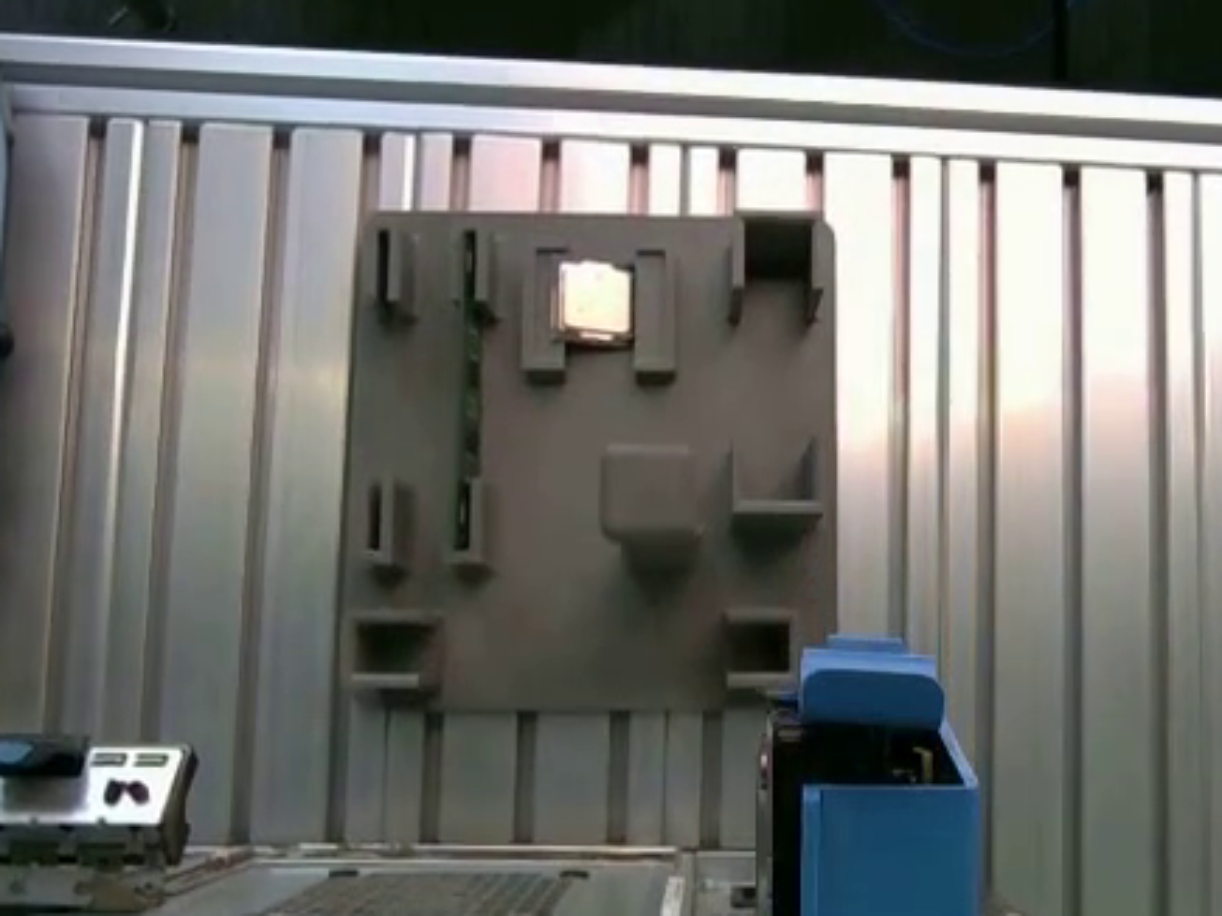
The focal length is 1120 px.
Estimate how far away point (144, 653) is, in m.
0.465
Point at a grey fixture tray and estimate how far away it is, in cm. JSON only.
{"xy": [594, 400], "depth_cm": 47.9}
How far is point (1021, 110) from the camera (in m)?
0.510
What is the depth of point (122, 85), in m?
0.485
